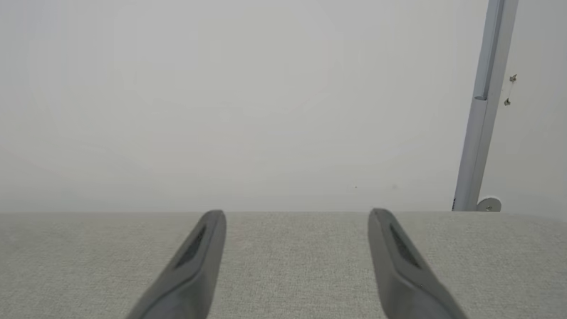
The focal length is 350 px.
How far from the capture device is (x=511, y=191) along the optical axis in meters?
0.63

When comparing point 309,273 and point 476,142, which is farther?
point 476,142

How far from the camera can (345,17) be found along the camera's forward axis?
0.49m

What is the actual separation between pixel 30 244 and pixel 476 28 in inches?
25.22

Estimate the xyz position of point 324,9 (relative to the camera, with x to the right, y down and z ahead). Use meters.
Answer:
(0.057, -0.210, 0.490)

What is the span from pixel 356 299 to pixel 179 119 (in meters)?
0.40

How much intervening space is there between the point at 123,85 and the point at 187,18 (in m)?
0.15

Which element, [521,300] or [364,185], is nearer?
[521,300]

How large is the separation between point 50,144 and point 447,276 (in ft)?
2.06

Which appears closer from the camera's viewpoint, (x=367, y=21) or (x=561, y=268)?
(x=561, y=268)

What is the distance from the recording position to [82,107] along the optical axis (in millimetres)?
567

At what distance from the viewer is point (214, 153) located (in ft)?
1.92

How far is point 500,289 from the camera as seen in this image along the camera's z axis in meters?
0.30

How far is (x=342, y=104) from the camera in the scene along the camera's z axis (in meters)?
0.54

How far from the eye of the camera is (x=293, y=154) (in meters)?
0.58

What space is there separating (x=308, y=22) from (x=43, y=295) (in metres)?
0.45

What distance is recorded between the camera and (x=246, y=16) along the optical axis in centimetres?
49.9

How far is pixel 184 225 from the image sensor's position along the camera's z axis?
436 millimetres

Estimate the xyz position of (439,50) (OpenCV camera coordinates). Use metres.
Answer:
(0.225, -0.156, 0.499)

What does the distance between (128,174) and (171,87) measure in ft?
0.59

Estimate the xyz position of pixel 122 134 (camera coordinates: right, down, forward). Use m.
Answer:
(-0.267, -0.040, 0.582)
